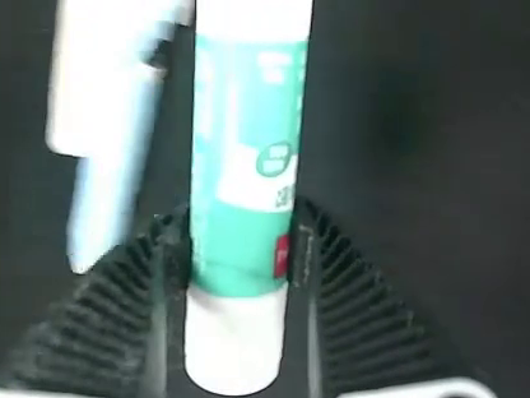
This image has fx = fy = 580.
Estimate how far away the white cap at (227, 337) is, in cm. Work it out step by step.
True size ≈ 2.3 cm
Opposite edges: (185, 335), (282, 341)
Size in the image = √((282 − 185)² + (341 − 335)²) = 97 px
Distance from the camera = focal length × true size ÷ size in the image = 580 × 2.3 ÷ 97 = 13.8 cm
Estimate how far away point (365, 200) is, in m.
0.192
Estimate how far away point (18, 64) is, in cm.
18.0
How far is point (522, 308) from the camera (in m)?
0.203
